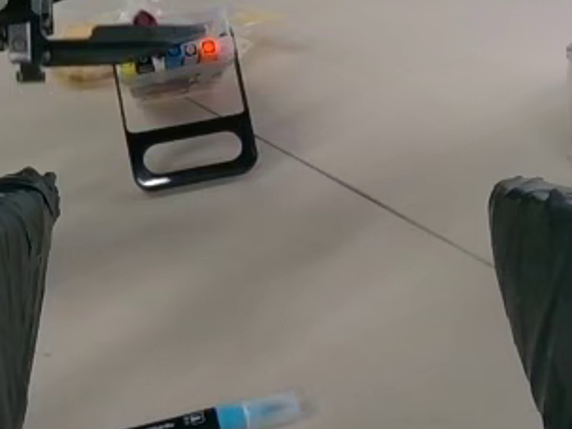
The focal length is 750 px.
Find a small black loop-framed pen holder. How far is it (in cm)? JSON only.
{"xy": [185, 106], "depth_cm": 46.5}
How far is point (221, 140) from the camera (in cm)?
47.3
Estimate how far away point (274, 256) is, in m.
0.380
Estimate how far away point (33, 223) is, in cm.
9.4
